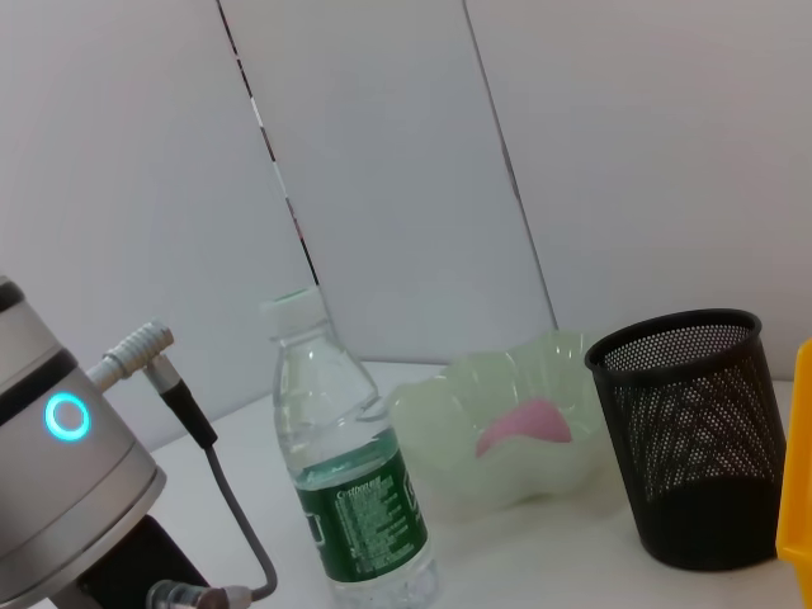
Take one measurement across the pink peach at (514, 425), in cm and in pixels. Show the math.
True size ≈ 5.1 cm
Edges: (486, 430), (564, 418)
Size in the image = sqrt((564 - 486)^2 + (430 - 418)^2) = 79 px
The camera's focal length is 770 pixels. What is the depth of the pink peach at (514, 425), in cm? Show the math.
Depth = focal length * true size / size in the image = 770 * 5.1 / 79 = 49.7 cm
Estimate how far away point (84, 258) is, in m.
0.857
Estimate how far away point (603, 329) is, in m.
0.653
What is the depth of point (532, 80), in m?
0.615
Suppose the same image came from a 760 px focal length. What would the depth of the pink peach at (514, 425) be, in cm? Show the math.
Depth = focal length * true size / size in the image = 760 * 5.1 / 79 = 49.1 cm
